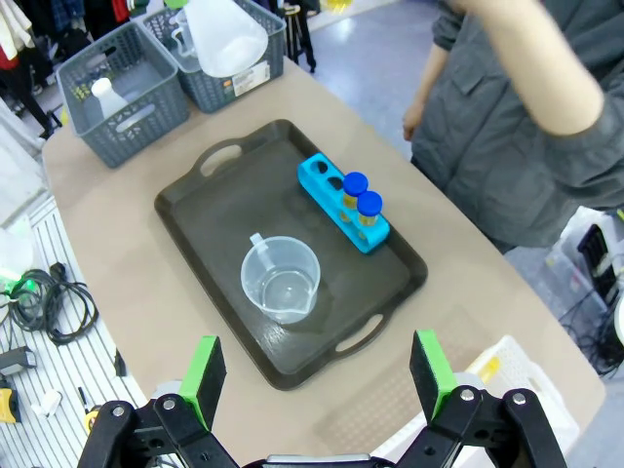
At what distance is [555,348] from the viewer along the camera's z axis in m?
0.480

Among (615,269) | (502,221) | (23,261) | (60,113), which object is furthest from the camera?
(60,113)

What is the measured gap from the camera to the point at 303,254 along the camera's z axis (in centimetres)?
44.9

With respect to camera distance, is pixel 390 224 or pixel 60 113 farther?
pixel 60 113

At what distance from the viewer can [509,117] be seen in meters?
0.459

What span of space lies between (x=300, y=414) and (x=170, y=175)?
47.2 centimetres

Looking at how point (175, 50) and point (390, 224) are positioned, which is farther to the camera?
point (175, 50)

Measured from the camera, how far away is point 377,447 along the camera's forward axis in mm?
440

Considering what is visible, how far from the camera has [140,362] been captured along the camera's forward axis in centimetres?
49.0

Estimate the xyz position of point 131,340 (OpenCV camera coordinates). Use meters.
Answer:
(-0.291, 0.160, 0.503)

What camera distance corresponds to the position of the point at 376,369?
0.485m

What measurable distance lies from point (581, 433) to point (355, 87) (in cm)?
194.6

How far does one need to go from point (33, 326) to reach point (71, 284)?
5.78 inches

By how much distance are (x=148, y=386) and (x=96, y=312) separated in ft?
0.905

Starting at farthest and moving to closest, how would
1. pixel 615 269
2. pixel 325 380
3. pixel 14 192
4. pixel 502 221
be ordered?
pixel 14 192
pixel 615 269
pixel 502 221
pixel 325 380

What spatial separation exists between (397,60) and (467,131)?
1.777m

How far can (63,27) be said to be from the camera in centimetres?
111.3

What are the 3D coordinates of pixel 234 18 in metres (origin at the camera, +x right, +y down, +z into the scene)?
(-0.081, -0.232, 0.313)

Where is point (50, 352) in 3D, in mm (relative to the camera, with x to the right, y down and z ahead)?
(-590, 251, 613)

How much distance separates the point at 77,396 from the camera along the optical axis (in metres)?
0.579

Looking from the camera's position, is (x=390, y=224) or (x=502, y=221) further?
(x=502, y=221)

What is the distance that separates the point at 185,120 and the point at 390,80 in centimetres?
162.6

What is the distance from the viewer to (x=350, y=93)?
1.895 m
